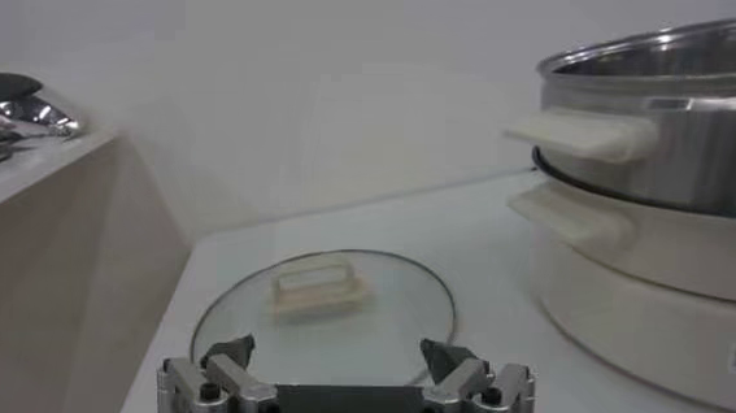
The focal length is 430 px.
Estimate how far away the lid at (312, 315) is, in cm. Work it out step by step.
Physical size: about 28.2 cm
Edges: (205, 313), (454, 319)
Size in pixels = sqrt((454 - 205)^2 + (319 - 313)^2) = 249 px
Depth = focal length * physical size / size in pixels = 430 * 28.2 / 249 = 48.7 cm
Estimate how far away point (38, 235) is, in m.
0.711
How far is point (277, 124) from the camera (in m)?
0.663
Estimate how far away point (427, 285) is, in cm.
48.2
